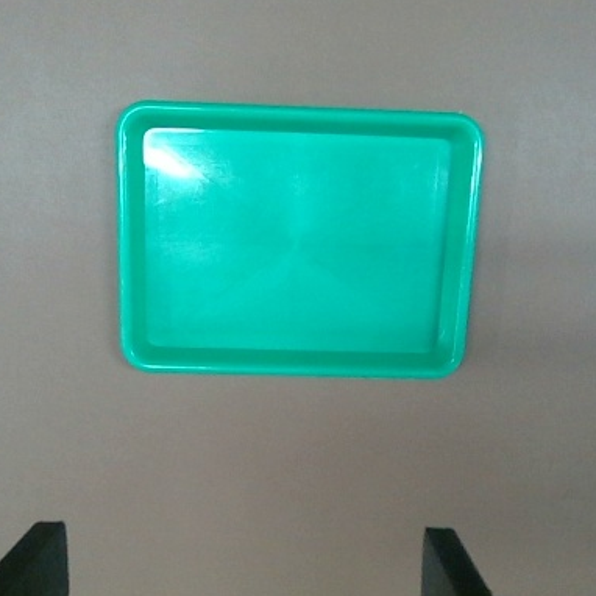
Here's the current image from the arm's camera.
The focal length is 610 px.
Would the green tray go between two walls 60 centimetres apart? Write 1 for yes and 0 for no. Answer: 1
Could you estimate how far the green tray is from the camera? Answer: 59.3 centimetres.
